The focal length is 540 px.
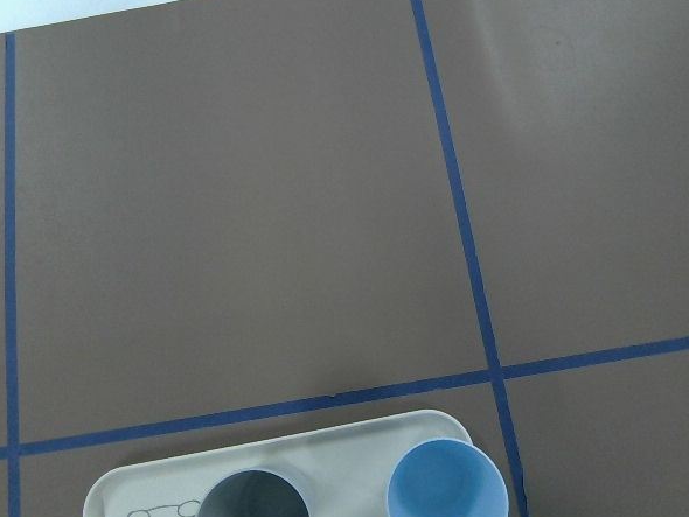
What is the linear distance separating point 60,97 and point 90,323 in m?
0.223

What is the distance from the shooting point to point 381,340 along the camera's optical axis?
451mm

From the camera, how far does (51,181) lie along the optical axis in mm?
503

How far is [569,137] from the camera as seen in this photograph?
1.568 ft

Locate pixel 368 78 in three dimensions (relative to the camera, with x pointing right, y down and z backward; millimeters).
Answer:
(22, -167, -504)

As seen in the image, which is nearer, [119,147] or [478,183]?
[478,183]

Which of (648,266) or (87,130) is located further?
(87,130)

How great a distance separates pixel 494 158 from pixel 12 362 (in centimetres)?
45.4

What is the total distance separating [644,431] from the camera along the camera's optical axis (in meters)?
0.421

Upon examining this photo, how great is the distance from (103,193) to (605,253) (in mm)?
444

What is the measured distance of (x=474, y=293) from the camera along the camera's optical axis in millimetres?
454

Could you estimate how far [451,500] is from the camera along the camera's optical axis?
1.349ft

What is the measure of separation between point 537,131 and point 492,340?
0.191 m

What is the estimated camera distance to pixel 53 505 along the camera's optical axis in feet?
1.441

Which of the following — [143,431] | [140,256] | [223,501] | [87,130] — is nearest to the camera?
[223,501]

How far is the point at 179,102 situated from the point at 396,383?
325 millimetres

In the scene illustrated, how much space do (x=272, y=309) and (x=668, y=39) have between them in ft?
1.431

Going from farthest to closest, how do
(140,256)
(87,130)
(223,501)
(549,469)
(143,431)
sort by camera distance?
(87,130), (140,256), (143,431), (549,469), (223,501)

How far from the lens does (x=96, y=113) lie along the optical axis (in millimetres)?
516

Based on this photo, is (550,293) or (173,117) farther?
(173,117)

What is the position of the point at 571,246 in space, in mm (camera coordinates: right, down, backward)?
(192, -10, -457)

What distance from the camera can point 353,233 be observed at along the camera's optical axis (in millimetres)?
472

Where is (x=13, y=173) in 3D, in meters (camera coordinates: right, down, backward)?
(-0.308, -0.079, -0.508)
